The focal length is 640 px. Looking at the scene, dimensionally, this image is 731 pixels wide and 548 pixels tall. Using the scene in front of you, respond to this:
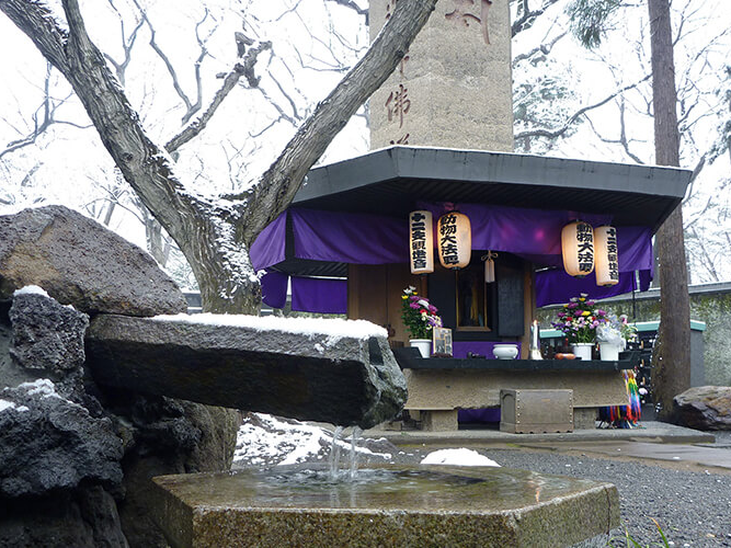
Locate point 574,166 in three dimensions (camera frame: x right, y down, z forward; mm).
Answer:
(3016, -1555, 9183)

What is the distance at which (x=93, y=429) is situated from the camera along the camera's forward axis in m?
2.46

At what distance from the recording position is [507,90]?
36.9 ft

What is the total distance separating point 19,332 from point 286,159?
3.94 m

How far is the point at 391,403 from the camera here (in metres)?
2.62

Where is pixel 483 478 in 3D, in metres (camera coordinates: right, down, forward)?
(0.53, 0.92, 2.88)

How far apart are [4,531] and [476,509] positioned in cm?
165

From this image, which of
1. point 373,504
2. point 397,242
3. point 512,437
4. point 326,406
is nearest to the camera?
point 373,504

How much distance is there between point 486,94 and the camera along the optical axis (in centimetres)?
1102

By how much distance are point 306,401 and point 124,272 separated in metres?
1.05

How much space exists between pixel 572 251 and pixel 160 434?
8249mm

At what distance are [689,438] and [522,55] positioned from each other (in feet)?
51.4

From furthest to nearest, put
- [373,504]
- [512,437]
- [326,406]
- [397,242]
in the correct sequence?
1. [397,242]
2. [512,437]
3. [326,406]
4. [373,504]

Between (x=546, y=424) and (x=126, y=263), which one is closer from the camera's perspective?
(x=126, y=263)

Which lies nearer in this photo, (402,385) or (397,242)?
(402,385)

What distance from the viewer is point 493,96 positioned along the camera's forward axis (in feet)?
36.3

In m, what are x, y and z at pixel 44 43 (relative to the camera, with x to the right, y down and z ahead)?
(-2.67, -1.92, 5.37)

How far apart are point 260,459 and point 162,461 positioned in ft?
11.3

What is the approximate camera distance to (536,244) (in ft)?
33.0

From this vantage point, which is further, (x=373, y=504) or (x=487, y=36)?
(x=487, y=36)

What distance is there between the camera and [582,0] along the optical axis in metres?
15.6

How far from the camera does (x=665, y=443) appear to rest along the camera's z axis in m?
9.21

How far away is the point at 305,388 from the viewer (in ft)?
8.29
